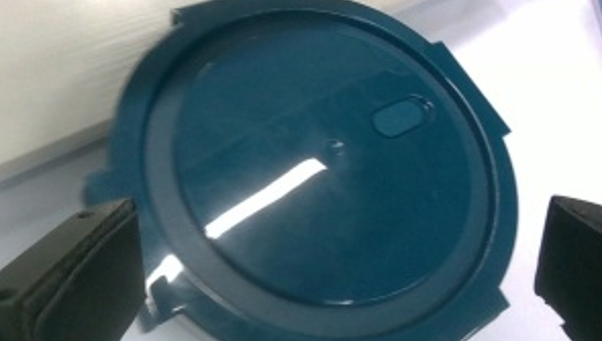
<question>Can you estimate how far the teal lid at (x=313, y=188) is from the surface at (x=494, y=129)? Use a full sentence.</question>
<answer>A straight line from the surface at (x=494, y=129) to the teal lid at (x=313, y=188) would be 8 cm long.</answer>
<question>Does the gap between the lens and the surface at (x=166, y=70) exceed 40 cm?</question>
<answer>No.</answer>
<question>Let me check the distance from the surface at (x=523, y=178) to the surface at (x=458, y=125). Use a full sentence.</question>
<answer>The vector from the surface at (x=523, y=178) to the surface at (x=458, y=125) has a length of 11 cm.</answer>
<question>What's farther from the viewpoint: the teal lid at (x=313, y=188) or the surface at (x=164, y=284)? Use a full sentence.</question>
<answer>Given the teal lid at (x=313, y=188) and the surface at (x=164, y=284), the farther one from the lens is the teal lid at (x=313, y=188).</answer>
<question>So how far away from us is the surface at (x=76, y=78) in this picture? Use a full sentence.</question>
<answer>The photo places the surface at (x=76, y=78) at a depth of 21 cm.</answer>
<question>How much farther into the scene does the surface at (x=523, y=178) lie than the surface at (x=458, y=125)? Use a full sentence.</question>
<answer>The difference in camera distance, the surface at (x=523, y=178) minus the surface at (x=458, y=125), is 9 cm.</answer>
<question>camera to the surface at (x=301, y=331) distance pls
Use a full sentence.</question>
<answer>The surface at (x=301, y=331) sits 13 cm from the camera.</answer>
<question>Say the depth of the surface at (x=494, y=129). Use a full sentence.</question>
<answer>The z-distance from the camera to the surface at (x=494, y=129) is 18 cm.</answer>
